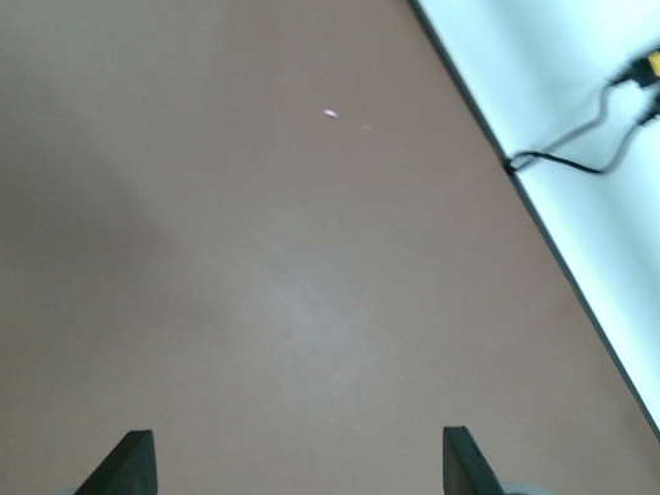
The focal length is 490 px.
Measured from the camera, is the spot at (14,461) farther than the spot at (367,475)? -> No.
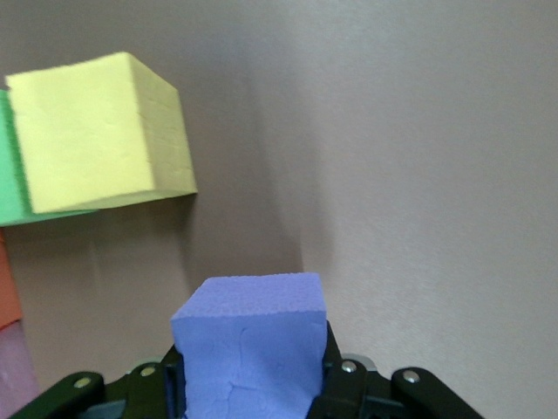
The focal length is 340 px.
Measured from the camera, is the spot at (251,336) farther than the spot at (37,339)? -> No.
